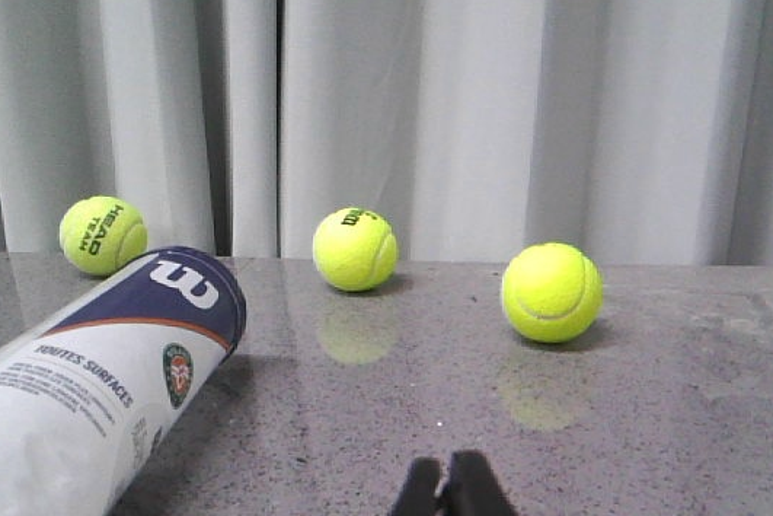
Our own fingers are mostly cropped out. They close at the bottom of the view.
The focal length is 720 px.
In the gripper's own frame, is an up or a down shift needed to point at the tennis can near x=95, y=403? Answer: Down.
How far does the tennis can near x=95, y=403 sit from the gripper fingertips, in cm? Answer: 19.7 cm.
